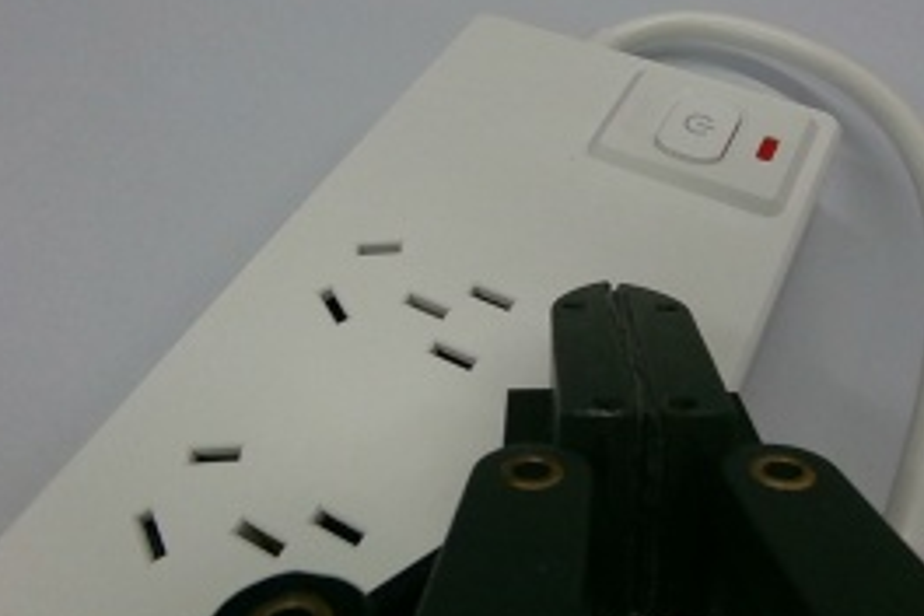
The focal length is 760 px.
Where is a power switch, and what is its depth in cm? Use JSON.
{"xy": [701, 120], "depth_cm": 14.7}
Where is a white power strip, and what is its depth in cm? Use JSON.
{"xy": [568, 169], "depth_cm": 14.4}
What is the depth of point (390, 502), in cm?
10.8
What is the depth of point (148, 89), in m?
0.20
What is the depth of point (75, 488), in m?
0.11
